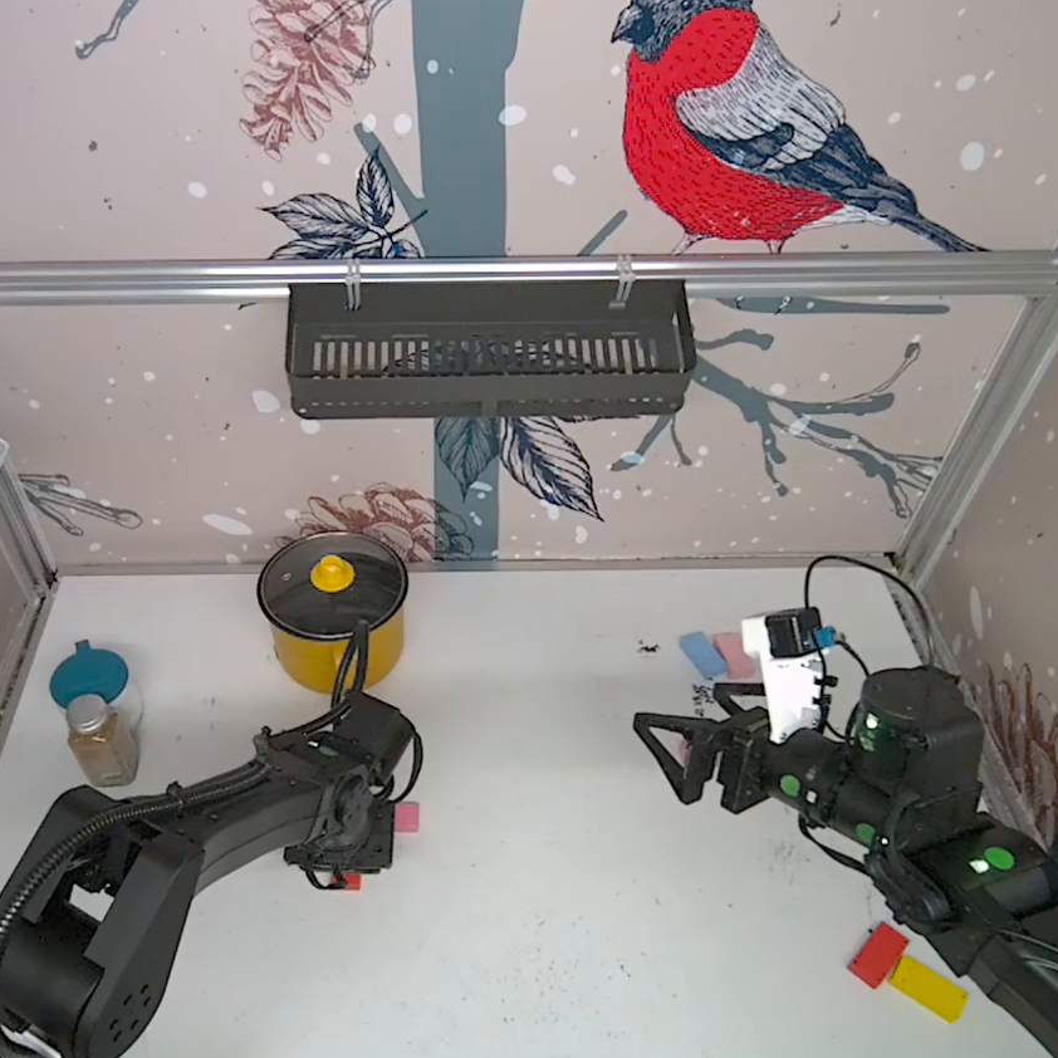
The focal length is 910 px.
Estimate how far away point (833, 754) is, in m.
0.631
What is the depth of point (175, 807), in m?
0.540
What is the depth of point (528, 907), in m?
0.921
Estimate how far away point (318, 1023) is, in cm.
85.8
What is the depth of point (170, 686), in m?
1.107
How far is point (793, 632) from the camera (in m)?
0.630
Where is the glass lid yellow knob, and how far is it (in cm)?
(319, 586), 103.5 cm
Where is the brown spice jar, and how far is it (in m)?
(103, 733), 0.964 m
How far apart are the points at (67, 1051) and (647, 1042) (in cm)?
55.6
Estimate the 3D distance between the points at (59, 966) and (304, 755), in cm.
25.1
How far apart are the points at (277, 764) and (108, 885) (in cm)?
16.0
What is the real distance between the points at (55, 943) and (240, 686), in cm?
61.6
